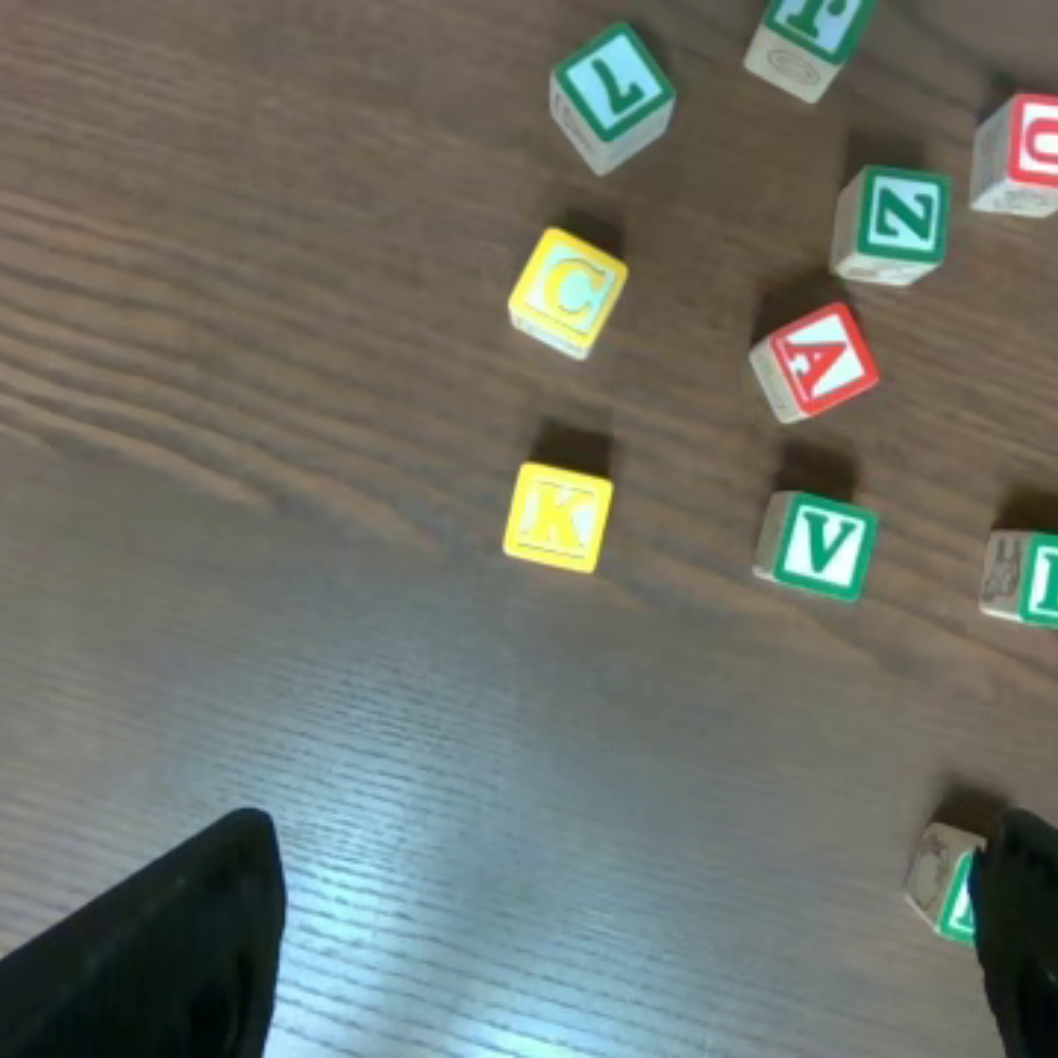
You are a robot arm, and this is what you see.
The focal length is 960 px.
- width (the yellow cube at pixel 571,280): 0.03 meters
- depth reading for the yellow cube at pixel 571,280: 0.30 meters
